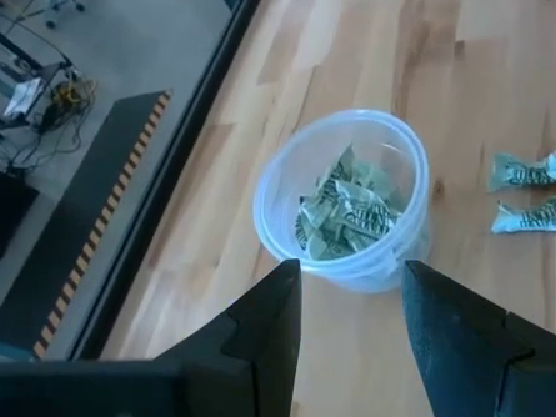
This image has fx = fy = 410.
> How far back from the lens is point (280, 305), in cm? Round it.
about 8 centimetres
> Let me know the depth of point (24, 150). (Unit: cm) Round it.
about 274 centimetres
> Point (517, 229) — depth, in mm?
about 240 millimetres
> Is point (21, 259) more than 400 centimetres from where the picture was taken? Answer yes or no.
no
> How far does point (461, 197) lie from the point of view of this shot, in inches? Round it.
about 11 inches
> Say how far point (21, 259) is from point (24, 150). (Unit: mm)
about 911 millimetres
